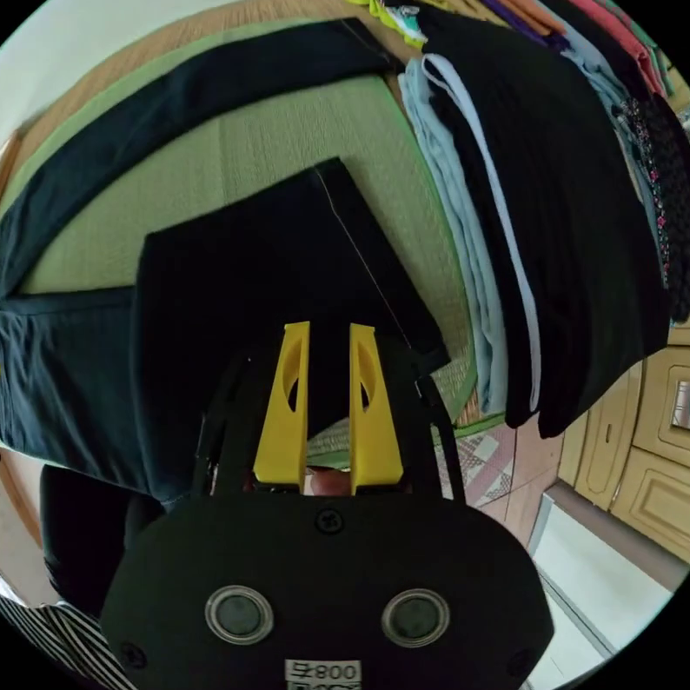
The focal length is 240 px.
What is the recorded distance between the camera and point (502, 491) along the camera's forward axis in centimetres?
97.0

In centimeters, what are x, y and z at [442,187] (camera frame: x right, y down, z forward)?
(11.2, -17.3, 22.4)

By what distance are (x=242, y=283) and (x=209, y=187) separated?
0.441 feet

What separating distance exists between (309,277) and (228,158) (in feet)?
0.611

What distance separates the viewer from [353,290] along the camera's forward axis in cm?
21.9

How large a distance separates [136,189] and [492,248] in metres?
0.425

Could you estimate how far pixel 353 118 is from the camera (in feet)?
0.723

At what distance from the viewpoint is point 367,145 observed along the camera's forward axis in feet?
0.735

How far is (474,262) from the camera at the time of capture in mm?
216

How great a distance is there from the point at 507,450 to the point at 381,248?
118.2 centimetres

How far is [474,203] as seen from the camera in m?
0.191

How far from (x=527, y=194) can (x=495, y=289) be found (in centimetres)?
9.5

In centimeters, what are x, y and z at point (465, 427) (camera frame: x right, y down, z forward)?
(13.2, 9.0, 24.1)

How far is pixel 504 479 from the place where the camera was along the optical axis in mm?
962

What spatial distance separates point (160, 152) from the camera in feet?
0.661

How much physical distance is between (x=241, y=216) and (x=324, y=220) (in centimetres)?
8.6

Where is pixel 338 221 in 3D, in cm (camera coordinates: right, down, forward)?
(-0.5, -12.0, 21.8)

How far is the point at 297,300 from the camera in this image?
21.5 centimetres
